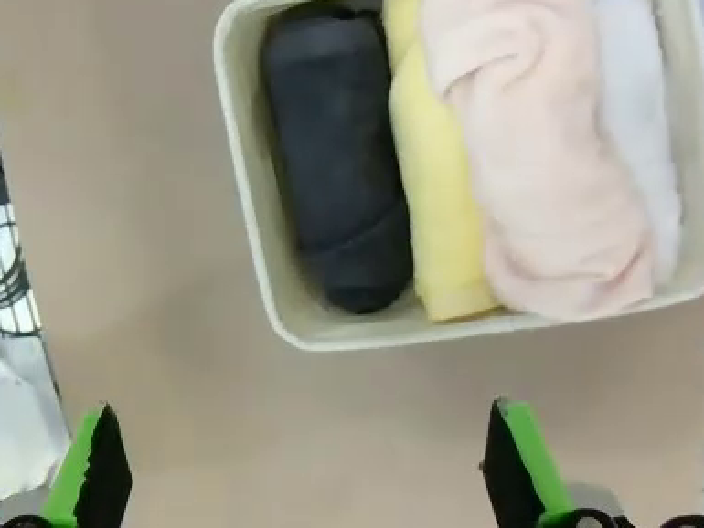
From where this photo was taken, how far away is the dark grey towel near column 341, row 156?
around 16.8 inches
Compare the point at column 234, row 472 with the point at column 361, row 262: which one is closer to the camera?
the point at column 361, row 262
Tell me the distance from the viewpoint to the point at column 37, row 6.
around 20.5 inches
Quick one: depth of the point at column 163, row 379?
around 23.1 inches
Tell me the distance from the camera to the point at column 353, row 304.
around 18.0 inches
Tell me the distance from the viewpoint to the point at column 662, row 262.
around 15.5 inches
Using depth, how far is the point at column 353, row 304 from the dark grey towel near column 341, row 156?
around 4.0 inches
